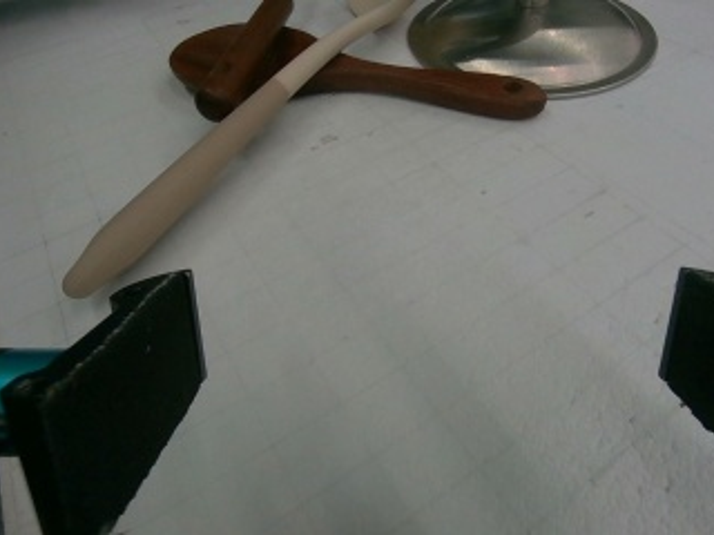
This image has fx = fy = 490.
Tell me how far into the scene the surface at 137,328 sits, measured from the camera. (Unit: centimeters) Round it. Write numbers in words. seven centimetres
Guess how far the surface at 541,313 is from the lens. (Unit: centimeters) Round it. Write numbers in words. seventeen centimetres
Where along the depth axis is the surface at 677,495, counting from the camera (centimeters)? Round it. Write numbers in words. thirteen centimetres
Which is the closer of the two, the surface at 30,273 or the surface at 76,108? the surface at 30,273
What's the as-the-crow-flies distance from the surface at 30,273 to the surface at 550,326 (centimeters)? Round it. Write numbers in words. twenty-one centimetres
